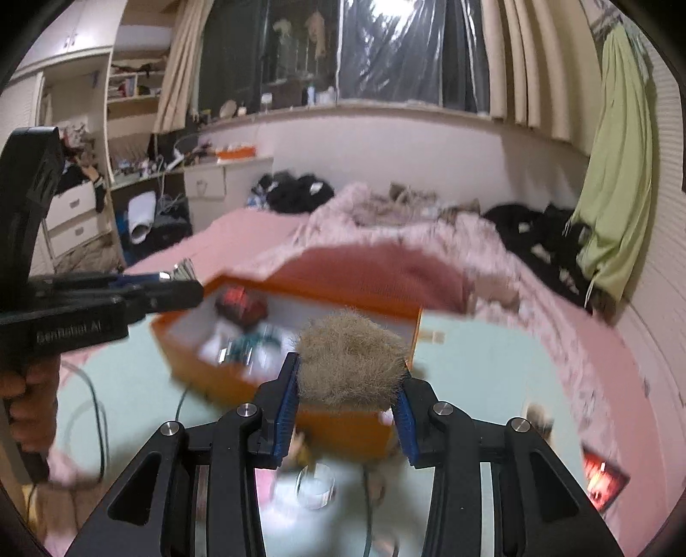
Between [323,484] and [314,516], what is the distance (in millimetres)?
28

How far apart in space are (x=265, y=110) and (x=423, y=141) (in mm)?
1017

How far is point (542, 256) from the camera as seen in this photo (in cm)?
88.4

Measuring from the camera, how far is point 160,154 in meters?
1.47

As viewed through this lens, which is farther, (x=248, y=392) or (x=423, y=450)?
(x=248, y=392)

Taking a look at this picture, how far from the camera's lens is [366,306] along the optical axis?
10.24 inches

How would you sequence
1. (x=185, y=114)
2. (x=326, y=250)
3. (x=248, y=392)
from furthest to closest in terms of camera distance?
(x=185, y=114) > (x=326, y=250) > (x=248, y=392)

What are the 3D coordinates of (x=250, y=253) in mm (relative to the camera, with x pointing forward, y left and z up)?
(876, 323, 128)

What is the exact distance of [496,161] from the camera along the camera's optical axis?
1.00 metres

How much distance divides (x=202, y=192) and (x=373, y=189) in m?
0.96

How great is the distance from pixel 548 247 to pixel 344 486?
120.4 cm

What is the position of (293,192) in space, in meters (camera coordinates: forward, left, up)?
(1.293, 0.259, 0.512)

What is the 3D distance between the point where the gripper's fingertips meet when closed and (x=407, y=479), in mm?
123

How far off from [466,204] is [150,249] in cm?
179.9

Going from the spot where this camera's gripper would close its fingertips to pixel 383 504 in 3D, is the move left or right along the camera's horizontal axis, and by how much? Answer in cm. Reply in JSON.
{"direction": "right", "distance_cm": 2.8}

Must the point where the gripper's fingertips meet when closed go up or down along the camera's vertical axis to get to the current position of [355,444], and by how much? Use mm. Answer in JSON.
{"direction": "down", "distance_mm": 78}

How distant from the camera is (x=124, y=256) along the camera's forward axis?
1.35m

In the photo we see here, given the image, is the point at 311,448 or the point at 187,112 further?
the point at 187,112

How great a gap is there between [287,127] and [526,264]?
1428mm

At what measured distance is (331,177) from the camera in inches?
53.64

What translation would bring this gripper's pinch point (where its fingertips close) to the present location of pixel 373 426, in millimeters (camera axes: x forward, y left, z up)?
(25, -19, -52)

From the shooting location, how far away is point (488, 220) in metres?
1.03

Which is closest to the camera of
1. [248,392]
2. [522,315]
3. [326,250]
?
[248,392]

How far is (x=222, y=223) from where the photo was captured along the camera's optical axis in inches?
45.59

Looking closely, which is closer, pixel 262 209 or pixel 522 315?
pixel 522 315

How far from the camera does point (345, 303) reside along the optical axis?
0.878 ft

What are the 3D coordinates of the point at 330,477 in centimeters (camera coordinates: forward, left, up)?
(16.3, 0.9, -14.2)
